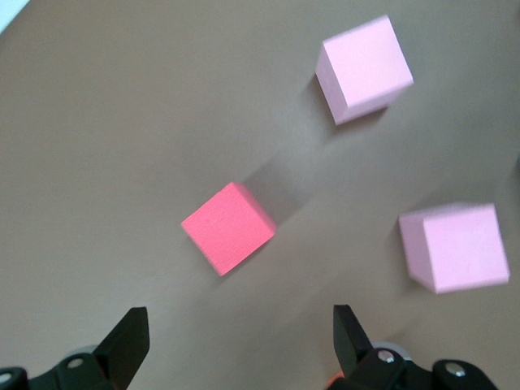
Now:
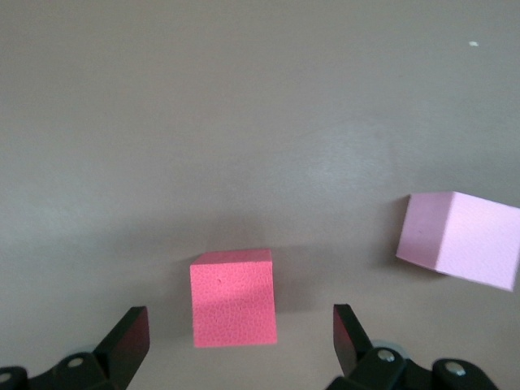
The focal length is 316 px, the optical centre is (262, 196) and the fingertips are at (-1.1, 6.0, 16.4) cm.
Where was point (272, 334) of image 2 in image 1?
[267, 232]
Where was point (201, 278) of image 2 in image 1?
[194, 226]
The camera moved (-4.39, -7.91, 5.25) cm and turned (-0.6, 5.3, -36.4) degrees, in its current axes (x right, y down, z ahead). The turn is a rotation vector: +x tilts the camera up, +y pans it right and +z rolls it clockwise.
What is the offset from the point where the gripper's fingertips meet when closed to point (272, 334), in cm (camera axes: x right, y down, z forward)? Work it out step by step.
Same point in image 1: (267, 232)
Lens distortion: small
Corrected for the turn = (267, 232) rotated by (0.6, -5.3, 36.4) degrees = (218, 216)
Parallax in y = 216 - 334 = -118 px
Pixels from centre = 216 - 196 = 20 px
Depth = (focal length * move down - pixels from centre * move ahead) / parallax = (316 * (-7.91) - 20 * 5.25) / (-118) = (-2499.56 - 105) / (-118) = -2604.56 / (-118) = 22.1 cm
Right of the camera = (x - centre x) * depth / focal length = (272 - 262) * 22.1 / 316 = 0.7 cm
Down from the camera = (y - centre y) * depth / focal length = (334 - 196) * 22.1 / 316 = 9.7 cm
From the fingertips = (right, down, depth) - fingertips = (0.7, 9.7, 22.1) - (-1.1, 6.0, 16.4) = (1.8, 3.7, 5.7) cm
Between the fingers? no
